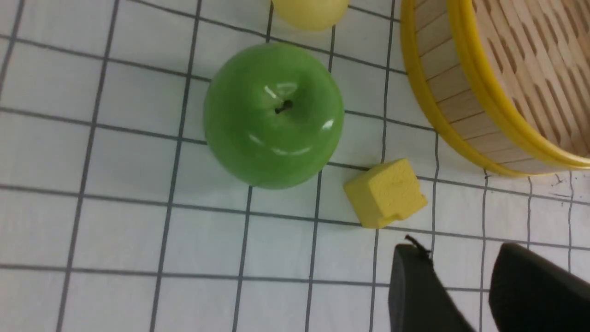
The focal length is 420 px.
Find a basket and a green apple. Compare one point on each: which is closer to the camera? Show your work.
Basket: at (496, 52), depth ≈ 33.0 cm
Green apple: at (273, 113), depth ≈ 21.4 cm
Compare the depths: 21.4 < 33.0
Answer: green apple
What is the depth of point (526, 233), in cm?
35.6
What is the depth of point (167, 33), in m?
0.267
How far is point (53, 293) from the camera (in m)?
0.231
